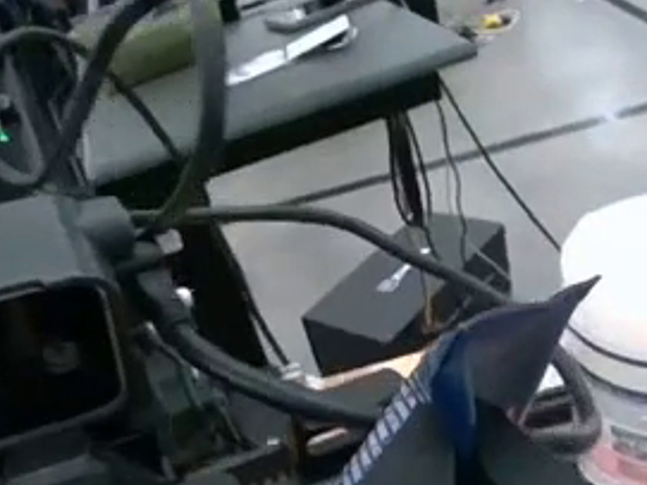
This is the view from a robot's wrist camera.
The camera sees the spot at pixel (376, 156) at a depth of 286.2cm.
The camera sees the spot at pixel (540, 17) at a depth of 371.1cm.
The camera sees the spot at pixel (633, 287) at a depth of 34.4cm.
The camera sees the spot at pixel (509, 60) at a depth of 335.7cm.
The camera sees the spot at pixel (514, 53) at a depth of 342.0cm.
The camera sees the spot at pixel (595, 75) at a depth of 301.5cm.
